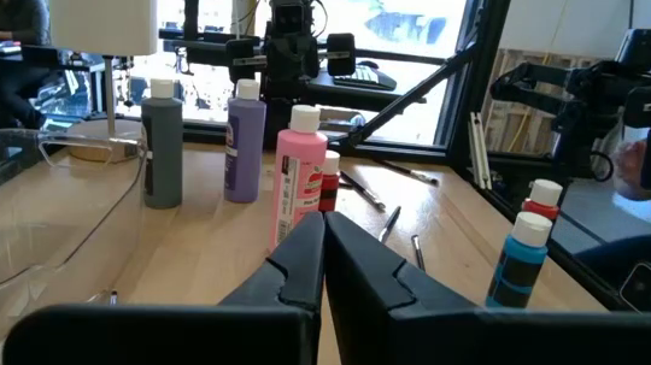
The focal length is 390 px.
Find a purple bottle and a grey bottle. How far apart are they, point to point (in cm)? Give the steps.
Purple bottle: pixel (245, 106), depth ≈ 48.8 cm
Grey bottle: pixel (162, 107), depth ≈ 45.6 cm
Offset across the image ≈ 9.4 cm
Depth offset = 48.8 - 45.6 = 3.2 cm
Straight-line distance = √(offset across the image² + depth offset²) = √(9.4² + 3.2²) = 9.9 cm
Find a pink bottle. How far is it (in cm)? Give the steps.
Pixel: (300, 149)
Edges: (275, 176), (321, 180)
Size in the image = √((321 - 275)² + (180 - 176)²) = 46 px
True size ≈ 4.6 cm
Depth = focal length · true size / size in the image = 390 · 4.6 / 46 = 39.0 cm
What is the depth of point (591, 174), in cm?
77.6
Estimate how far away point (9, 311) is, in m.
0.308
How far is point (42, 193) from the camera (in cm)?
50.7
